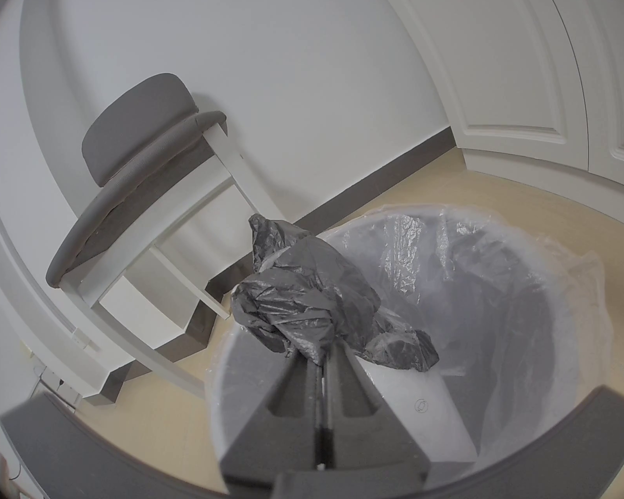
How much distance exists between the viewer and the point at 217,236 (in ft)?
2.46

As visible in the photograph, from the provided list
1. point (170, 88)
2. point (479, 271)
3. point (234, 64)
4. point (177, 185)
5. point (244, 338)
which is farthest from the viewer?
point (234, 64)

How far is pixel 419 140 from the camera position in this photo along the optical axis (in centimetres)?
68.0

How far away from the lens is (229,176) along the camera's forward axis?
254mm

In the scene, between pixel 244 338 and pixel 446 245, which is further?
pixel 244 338

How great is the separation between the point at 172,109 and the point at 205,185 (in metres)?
0.45

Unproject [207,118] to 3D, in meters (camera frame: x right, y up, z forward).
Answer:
(-0.134, 0.163, 0.207)

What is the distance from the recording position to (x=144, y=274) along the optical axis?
0.55 metres

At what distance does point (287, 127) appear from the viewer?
24.10 inches

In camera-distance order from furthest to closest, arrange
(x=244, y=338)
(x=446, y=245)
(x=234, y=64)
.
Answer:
(x=234, y=64)
(x=244, y=338)
(x=446, y=245)

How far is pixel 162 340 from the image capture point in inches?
23.57

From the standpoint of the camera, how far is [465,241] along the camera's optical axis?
11.7cm

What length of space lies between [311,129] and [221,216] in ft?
1.48

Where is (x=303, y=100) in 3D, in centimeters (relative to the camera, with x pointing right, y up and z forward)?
(-3.3, 49.9, 57.3)

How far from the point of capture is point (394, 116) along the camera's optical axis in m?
0.63

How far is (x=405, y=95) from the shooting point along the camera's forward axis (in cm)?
59.1

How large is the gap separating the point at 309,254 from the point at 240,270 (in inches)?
30.98

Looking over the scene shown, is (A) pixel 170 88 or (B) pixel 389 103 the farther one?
(B) pixel 389 103

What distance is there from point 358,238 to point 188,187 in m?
0.23

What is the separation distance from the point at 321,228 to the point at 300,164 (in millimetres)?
259

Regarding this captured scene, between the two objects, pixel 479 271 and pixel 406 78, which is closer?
pixel 479 271

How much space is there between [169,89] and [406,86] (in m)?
0.81

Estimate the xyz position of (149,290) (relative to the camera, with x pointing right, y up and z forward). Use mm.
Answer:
(-518, -136, 538)
